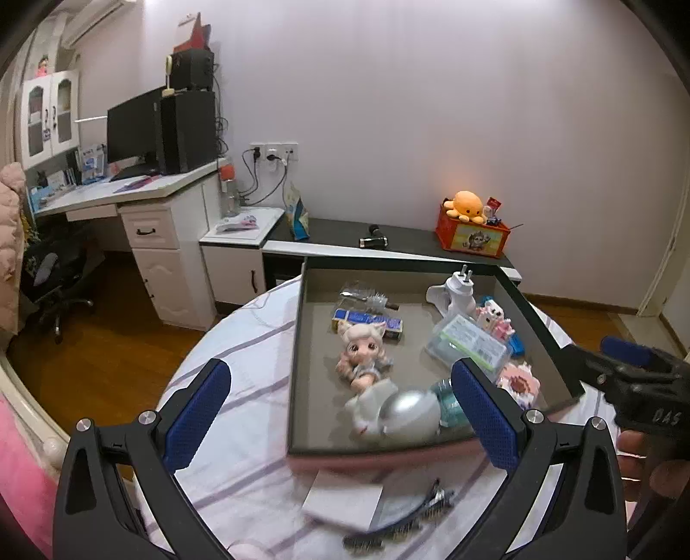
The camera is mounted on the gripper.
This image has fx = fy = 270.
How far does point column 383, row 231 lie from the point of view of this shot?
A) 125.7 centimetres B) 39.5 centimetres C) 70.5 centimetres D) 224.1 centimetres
A
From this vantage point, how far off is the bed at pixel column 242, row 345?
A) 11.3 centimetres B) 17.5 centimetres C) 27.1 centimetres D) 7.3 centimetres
C
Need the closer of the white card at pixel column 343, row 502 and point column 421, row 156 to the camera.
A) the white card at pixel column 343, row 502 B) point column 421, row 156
A
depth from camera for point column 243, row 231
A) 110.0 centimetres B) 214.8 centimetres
A
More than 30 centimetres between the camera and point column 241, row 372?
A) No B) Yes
A
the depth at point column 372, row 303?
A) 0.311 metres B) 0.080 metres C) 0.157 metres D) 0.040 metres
A
